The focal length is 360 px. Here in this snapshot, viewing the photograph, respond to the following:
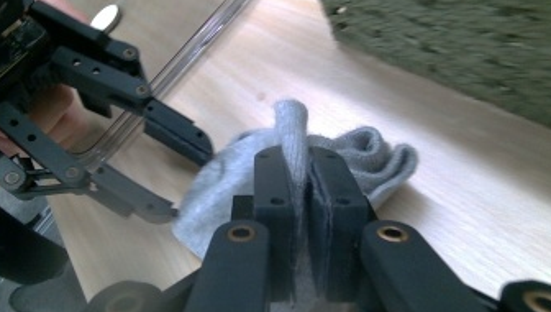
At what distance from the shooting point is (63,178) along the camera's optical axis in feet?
0.47

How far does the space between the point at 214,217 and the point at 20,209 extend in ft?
5.51

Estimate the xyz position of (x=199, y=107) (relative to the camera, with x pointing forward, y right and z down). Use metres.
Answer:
(0.226, -0.049, -0.031)

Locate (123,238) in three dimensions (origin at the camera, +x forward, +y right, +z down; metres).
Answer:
(0.202, -0.088, 0.048)

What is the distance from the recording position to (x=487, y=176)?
0.14 m

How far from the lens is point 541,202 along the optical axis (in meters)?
0.13

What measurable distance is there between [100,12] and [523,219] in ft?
1.23

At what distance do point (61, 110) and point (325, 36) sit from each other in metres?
0.15

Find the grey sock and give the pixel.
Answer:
[289,161]

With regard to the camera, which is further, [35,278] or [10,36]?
[35,278]

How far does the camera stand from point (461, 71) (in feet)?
0.48

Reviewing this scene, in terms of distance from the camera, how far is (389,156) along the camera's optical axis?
0.450 feet

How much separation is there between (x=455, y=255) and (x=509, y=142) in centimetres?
5.0

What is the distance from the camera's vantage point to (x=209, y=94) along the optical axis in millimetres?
227

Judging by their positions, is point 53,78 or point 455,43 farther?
point 53,78

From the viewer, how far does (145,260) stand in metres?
0.19

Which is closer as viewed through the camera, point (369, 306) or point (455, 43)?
point (369, 306)

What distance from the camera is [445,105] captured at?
15.8cm
